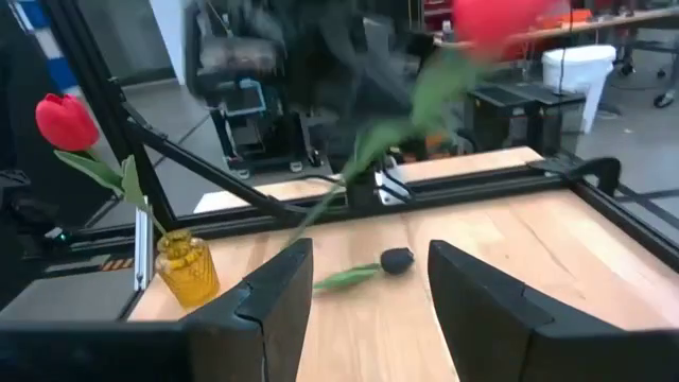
tool tip to the green leaf at (x=345, y=279) along axis (inches): 12
forward reach from fingertips to the yellow vase at (x=185, y=265) (inches): 12
the yellow vase at (x=185, y=265) horizontal side vs hand: left
